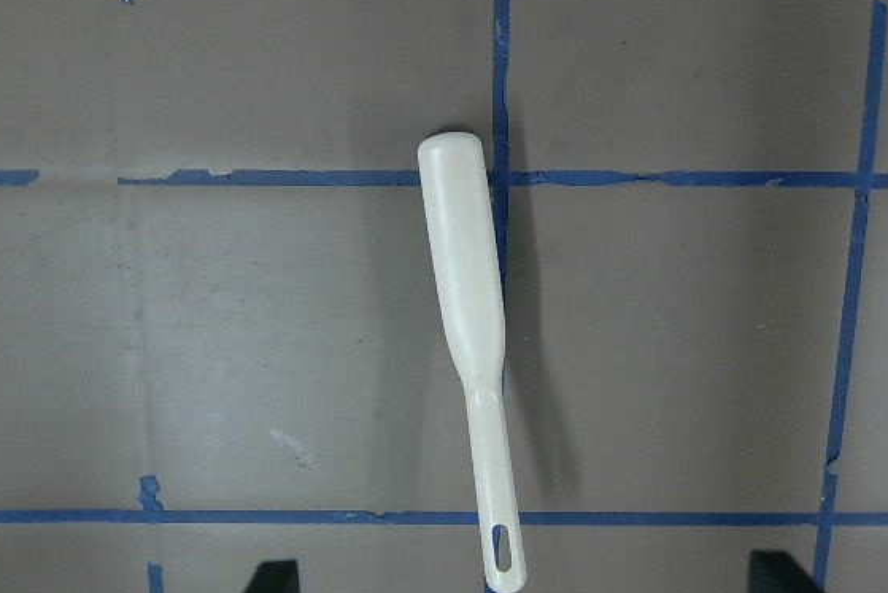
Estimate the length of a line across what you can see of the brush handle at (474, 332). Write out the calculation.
Actual size ≈ 28.3 cm
Edges: (447, 133), (510, 591)
Apparent size = √((510 − 447)² + (591 − 133)²) = 462 px
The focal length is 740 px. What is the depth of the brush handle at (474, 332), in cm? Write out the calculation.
Depth = focal length × actual size / apparent size = 740 × 28.3 / 462 = 45.3 cm
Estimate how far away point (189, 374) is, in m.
0.507
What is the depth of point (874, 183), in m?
0.481
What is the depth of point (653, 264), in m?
0.492
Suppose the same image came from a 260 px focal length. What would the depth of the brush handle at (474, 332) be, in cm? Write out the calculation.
Depth = focal length × actual size / apparent size = 260 × 28.3 / 462 = 15.9 cm
